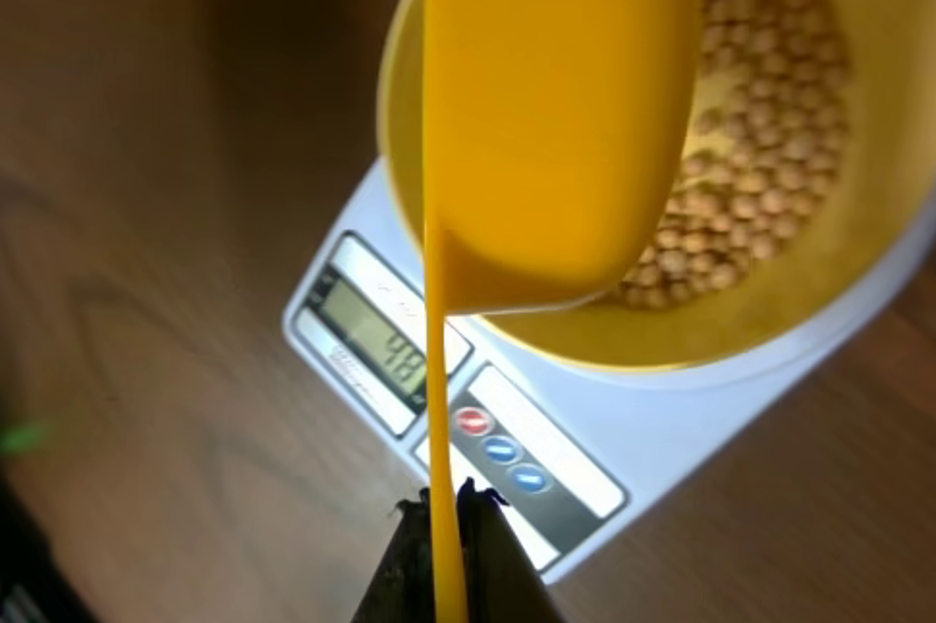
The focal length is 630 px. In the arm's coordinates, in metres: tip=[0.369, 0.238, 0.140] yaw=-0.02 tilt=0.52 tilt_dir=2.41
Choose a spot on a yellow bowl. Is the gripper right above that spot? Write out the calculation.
Yellow bowl: at (832, 253)
Where the gripper would land: (584, 400)
Error right in the image ≈ 0.065 m
Error up in the image ≈ 0.048 m
Image right, in the arm's axes = (cos(yaw), sin(yaw)) = (cos(-0.02), sin(-0.02)) = (1.000, -0.020)
Image up, in the arm's axes = (-sin(yaw), cos(yaw)) = (0.020, 1.000)
Move = error right × image right + error up × image up = 0.065 × (1.000, -0.020) + 0.048 × (0.020, 1.000) = (0.066, 0.047) m
Target = tip + move = (0.369, 0.238) + (0.066, 0.047) = (0.435, 0.285) m
Length of the move = √(0.066² + 0.047²) = 0.081 m
Lined up (within 0.02 m)? 0.081 ≥ 0.02, so no
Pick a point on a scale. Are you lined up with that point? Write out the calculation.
Scale: at (583, 438)
Where the gripper would land: (584, 400)
Error right in the image ≈ -0.001 m
Error up in the image ≈ -0.014 m
Image right, in the arm's axes = (cos(yaw), sin(yaw)) = (cos(-0.02), sin(-0.02)) = (1.000, -0.020)
Image up, in the arm's axes = (-sin(yaw), cos(yaw)) = (0.020, 1.000)
Move = error right × image right + error up × image up = -0.001 × (1.000, -0.020) + (-0.014) × (0.020, 1.000) = (-0.001, -0.014) m
Target = tip + move = (0.369, 0.238) + (-0.001, -0.014) = (0.368, 0.224) m
Length of the move = √((-0.001)² + (-0.014)²) = 0.014 m
Lined up (within 0.02 m)? 0.014 < 0.02, so yes
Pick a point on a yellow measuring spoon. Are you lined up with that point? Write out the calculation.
Yellow measuring spoon: at (558, 58)
Where the gripper would land: (584, 400)
Error right in the image ≈ 0.015 m (measured parallel to the ground, though from here the point appears left of the landing spot)
Error up in the image ≈ 0.074 m
Image right, in the arm's axes = (cos(yaw), sin(yaw)) = (cos(-0.02), sin(-0.02)) = (1.000, -0.020)
Image up, in the arm's axes = (-sin(yaw), cos(yaw)) = (0.020, 1.000)
Move = error right × image right + error up × image up = 0.015 × (1.000, -0.020) + 0.074 × (0.020, 1.000) = (0.016, 0.074) m
Target = tip + move = (0.369, 0.238) + (0.016, 0.074) = (0.385, 0.312) m
Length of the move = √(0.016² + 0.074²) = 0.076 m
Lined up (within 0.02 m)? 0.076 ≥ 0.02, so no
